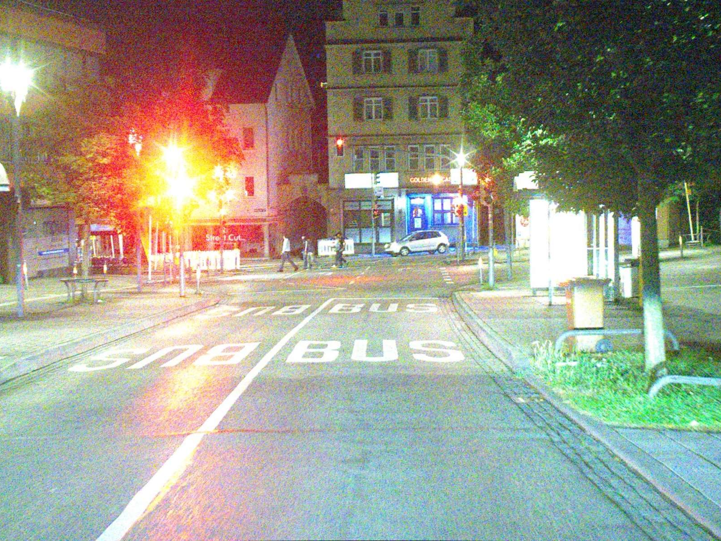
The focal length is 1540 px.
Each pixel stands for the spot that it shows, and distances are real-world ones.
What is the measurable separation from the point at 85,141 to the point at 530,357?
2192cm

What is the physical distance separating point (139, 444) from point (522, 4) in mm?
5701

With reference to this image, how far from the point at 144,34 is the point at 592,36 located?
59.9 meters

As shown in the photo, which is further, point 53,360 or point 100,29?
point 100,29

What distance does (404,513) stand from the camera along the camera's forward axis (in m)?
8.70

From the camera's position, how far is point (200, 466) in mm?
10593

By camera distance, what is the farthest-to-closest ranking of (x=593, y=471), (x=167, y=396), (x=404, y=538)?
(x=167, y=396) > (x=593, y=471) > (x=404, y=538)

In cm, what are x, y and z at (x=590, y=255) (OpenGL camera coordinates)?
(529, 34, -3539)

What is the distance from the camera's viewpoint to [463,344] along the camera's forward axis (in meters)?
22.9

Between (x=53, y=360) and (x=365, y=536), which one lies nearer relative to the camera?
(x=365, y=536)

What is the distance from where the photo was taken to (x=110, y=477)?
10.5 m

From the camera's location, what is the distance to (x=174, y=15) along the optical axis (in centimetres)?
7134

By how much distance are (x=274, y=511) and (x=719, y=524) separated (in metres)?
2.54

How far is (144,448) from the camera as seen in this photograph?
39.0 ft

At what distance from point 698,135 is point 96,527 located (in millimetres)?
8330

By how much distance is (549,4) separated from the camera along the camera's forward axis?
14408 mm

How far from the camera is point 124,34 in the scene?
240 ft

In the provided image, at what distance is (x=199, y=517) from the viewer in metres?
8.78

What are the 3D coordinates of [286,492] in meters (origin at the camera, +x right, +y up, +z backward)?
(-0.46, -1.37, -9.62)

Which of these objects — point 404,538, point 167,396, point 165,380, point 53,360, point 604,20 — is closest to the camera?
point 404,538

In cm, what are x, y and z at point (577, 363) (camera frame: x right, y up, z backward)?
(240, -102, -1703)

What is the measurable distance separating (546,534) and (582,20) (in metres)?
6.15

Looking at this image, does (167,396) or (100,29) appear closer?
(167,396)
